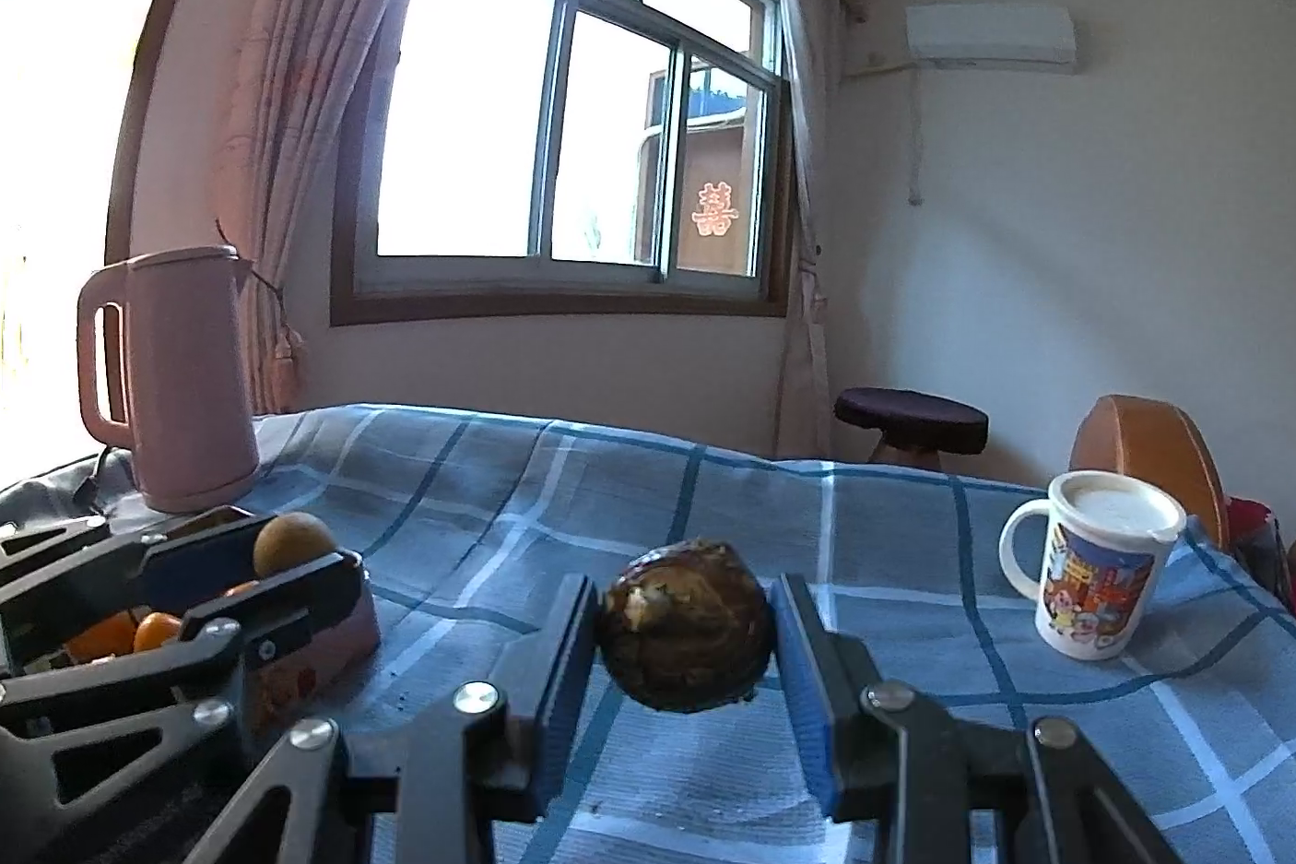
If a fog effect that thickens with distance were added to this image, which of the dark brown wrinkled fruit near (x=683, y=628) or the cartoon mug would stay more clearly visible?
the dark brown wrinkled fruit
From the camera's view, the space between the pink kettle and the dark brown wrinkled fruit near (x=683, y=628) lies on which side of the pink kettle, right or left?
right
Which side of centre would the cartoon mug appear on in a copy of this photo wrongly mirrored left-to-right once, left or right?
left
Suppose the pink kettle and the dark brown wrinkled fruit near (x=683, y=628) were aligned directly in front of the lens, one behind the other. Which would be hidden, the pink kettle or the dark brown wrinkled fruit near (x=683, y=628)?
the pink kettle
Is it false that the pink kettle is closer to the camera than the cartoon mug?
yes
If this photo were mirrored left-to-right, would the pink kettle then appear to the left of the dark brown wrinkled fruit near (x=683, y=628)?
no
